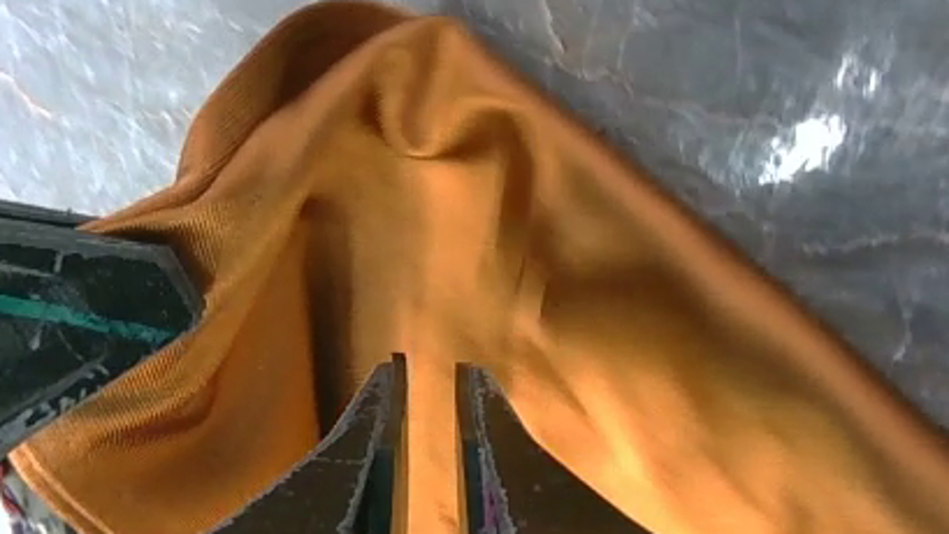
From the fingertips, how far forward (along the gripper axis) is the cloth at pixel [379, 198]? 30 mm.
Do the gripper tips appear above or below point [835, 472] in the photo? Above.
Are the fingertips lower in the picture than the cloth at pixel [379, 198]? Yes.
